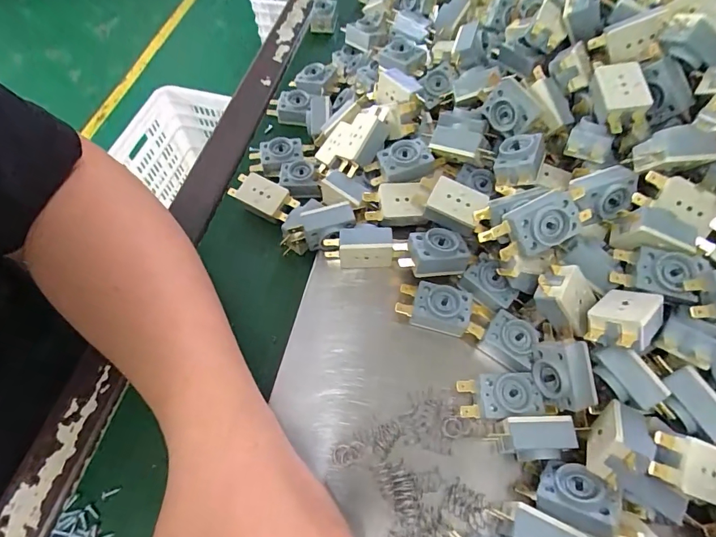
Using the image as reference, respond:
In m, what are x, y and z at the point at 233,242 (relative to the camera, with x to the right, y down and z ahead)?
(-0.099, -0.021, 0.335)

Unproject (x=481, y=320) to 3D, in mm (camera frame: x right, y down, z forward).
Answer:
(83, 35, 278)

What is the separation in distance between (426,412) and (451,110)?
224mm

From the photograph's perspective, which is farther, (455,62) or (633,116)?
(455,62)

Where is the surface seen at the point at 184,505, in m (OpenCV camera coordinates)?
(-0.072, 0.099, 0.177)

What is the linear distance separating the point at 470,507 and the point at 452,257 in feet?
0.470

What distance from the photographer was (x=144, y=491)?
10.02 inches

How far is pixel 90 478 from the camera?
25.7 centimetres

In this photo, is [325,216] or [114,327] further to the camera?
[325,216]

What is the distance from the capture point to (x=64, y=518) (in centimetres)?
24.7

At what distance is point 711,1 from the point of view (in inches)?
10.78

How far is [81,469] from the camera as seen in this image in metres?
0.260

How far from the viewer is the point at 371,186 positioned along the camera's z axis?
305 mm

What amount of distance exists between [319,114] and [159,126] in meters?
1.065

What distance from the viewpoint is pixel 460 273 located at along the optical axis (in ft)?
0.915

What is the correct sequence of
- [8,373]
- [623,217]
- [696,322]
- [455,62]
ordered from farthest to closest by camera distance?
[455,62] → [8,373] → [623,217] → [696,322]

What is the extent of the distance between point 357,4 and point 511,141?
36.6 centimetres

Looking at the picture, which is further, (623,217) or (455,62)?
(455,62)

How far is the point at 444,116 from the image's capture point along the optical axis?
31.5 centimetres

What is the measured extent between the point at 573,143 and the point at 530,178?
47mm

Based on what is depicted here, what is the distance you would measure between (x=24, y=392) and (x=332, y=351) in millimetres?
205

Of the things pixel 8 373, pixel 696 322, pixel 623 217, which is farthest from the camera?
pixel 8 373

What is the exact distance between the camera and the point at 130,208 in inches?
11.17
